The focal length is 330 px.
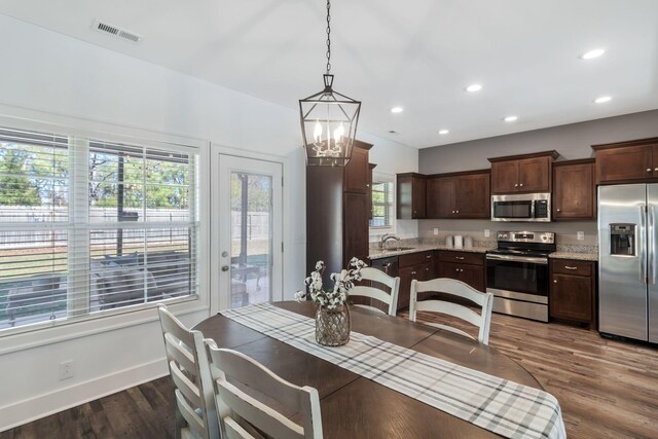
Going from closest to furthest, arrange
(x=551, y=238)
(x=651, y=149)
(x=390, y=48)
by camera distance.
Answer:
(x=390, y=48) < (x=651, y=149) < (x=551, y=238)

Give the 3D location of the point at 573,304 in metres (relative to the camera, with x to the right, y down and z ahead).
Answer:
(3.11, 1.09, 4.19)

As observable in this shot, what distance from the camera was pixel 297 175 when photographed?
4047 mm

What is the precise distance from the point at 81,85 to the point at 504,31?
126 inches

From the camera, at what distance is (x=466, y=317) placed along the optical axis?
1.87 meters

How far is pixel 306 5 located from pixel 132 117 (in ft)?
5.65

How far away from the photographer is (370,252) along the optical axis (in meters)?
5.00

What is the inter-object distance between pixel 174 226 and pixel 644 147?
5.16 metres

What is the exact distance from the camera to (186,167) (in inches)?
122

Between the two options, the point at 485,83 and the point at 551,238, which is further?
the point at 551,238

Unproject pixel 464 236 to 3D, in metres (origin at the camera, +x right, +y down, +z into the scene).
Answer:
(2.40, 0.31, 5.83)

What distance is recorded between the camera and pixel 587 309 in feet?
13.4

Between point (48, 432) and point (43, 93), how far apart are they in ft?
7.63

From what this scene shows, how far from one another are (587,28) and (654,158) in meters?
2.38

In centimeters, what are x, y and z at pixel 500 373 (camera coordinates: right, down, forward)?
(69, 62, 132)

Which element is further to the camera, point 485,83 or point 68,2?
point 485,83

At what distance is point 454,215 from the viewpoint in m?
5.77

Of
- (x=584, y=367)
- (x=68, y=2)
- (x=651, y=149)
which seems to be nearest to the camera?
(x=68, y=2)

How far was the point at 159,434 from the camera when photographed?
6.99 feet

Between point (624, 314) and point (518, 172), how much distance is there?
219 centimetres

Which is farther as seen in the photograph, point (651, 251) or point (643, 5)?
point (651, 251)

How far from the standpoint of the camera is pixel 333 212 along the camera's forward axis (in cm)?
388

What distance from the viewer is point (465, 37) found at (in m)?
2.46
